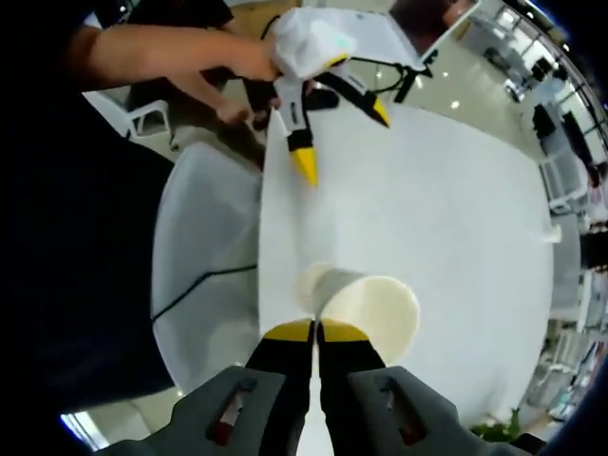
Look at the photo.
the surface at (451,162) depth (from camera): 40.7cm.
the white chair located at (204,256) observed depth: 28.0cm.
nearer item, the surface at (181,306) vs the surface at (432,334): The surface at (181,306).
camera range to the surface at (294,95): 18.3cm.
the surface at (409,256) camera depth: 36.5cm.
